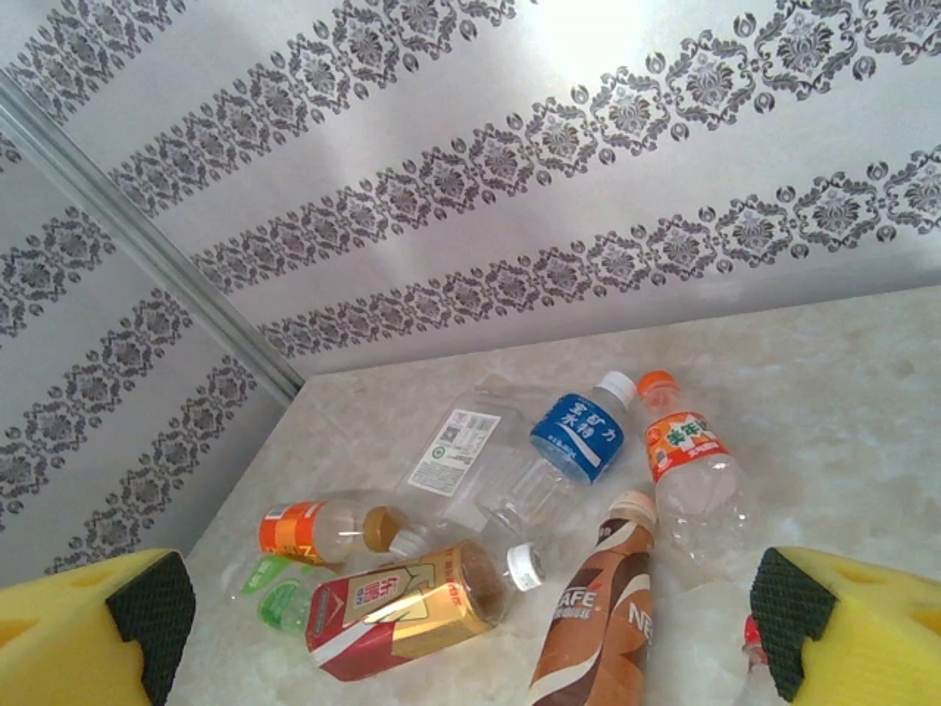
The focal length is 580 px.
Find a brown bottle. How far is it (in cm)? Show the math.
Position in the image: (593, 661)
Edges: (562, 595), (652, 609)
Size in pixels = √((652 - 562)² + (609 - 595)²) = 91 px
Actual size ≈ 5.4 cm
Depth = focal length · actual size / size in pixels = 580 · 5.4 / 91 = 34.4 cm
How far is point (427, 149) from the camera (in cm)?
53.3
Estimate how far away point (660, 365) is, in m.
0.53
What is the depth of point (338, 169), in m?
0.59
